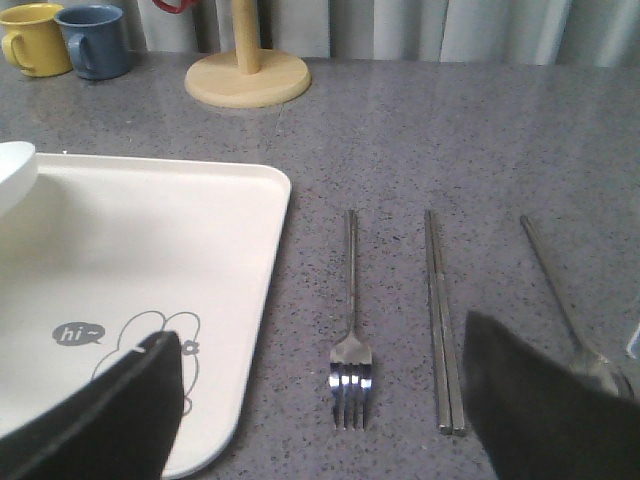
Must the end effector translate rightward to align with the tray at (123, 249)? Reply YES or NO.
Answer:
NO
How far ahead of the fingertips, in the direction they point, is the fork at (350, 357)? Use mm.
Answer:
147mm
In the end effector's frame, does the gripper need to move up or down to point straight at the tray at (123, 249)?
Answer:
down
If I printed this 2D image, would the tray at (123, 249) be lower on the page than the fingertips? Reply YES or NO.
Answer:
NO
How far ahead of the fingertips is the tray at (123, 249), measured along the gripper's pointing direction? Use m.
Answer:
0.237m
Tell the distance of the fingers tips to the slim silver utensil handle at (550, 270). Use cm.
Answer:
28.2cm
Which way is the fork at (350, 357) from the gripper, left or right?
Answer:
right
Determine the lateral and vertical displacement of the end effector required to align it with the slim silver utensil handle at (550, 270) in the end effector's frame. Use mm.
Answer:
right by 159mm, down by 79mm
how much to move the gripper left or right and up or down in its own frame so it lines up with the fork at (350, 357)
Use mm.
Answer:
right by 16mm, down by 102mm
